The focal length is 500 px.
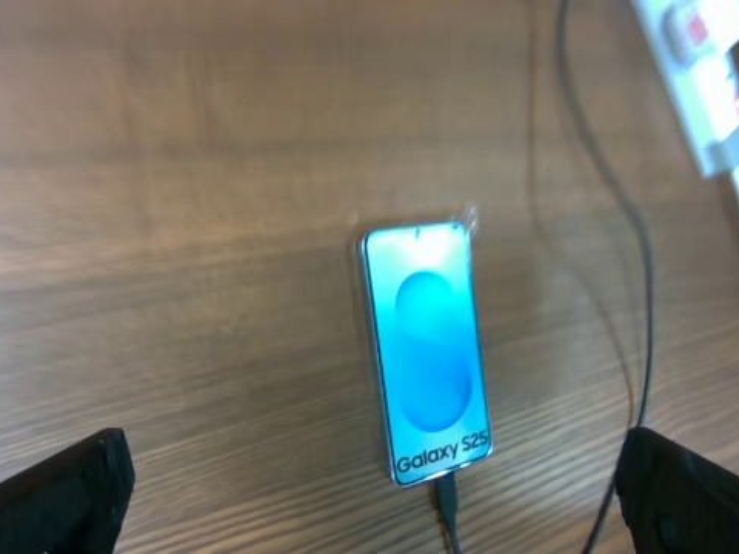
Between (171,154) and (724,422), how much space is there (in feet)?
1.62

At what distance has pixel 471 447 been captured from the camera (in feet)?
0.98

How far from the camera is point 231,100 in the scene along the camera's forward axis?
0.825 feet

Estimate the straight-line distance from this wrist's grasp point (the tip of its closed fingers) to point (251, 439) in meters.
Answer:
0.17

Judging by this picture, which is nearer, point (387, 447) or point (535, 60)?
point (387, 447)

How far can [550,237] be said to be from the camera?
1.134 feet

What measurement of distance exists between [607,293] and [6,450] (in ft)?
1.22

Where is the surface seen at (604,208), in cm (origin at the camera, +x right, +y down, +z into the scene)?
(17.7, -5.2, 37.2)

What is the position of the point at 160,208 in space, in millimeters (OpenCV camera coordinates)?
(-98, -32, 235)

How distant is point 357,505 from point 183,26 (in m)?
0.26

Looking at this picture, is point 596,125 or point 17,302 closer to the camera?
point 17,302

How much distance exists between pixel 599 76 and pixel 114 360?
0.38 meters

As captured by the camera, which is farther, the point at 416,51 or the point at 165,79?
the point at 416,51

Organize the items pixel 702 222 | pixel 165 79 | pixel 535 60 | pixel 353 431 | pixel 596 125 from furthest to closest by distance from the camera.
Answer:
pixel 702 222 > pixel 596 125 > pixel 535 60 > pixel 353 431 > pixel 165 79

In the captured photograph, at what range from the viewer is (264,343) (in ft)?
0.83

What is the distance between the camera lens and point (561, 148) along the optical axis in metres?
0.35

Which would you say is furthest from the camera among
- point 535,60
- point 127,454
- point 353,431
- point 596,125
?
point 596,125

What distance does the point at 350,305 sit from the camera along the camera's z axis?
27.6cm

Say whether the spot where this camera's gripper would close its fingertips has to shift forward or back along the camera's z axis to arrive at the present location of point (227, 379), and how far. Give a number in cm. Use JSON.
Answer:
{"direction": "forward", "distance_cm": 15.0}

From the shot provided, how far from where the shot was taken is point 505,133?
0.33m

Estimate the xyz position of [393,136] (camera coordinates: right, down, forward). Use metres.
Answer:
(0.014, -0.083, 0.292)

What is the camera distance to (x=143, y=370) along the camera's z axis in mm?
229

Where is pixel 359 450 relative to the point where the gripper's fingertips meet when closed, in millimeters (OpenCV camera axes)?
(-6, 62, 180)

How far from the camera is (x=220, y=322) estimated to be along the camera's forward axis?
24.5 centimetres

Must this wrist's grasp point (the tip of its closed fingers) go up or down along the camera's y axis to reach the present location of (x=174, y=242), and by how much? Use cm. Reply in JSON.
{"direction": "up", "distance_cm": 5.0}

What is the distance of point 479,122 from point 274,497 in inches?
9.97

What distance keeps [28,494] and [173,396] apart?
0.17 m
